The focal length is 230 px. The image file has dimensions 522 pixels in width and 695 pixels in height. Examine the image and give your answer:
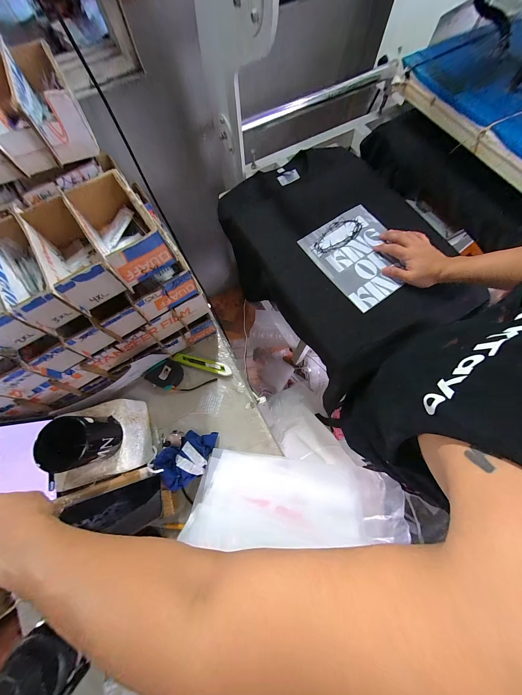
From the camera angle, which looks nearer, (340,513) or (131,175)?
(340,513)

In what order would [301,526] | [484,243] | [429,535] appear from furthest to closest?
[429,535] > [484,243] > [301,526]

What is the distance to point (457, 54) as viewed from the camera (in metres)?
0.583

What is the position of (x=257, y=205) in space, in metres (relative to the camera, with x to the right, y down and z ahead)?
(-0.009, -0.425, 0.675)

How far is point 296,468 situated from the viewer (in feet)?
1.771

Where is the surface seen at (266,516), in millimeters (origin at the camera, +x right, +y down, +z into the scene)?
(11, 353, 469)

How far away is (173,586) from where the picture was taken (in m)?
0.183

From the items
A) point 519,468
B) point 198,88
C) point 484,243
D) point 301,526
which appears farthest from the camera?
point 198,88

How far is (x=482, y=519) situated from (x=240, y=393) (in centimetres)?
49.1

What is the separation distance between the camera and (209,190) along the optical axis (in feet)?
3.273

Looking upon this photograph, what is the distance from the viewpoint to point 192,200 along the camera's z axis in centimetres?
103.5

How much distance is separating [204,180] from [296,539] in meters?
1.237

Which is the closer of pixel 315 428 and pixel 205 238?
pixel 315 428

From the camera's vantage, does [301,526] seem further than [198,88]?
No

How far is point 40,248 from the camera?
0.341 meters

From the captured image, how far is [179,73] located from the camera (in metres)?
0.638

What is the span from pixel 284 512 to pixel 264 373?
0.933 metres

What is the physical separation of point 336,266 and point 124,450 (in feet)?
2.006

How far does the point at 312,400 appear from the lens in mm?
792

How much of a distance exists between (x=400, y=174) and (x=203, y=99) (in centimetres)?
66.0

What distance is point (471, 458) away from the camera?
156mm

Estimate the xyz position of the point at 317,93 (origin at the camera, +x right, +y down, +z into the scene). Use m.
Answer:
(0.162, -0.727, 0.644)
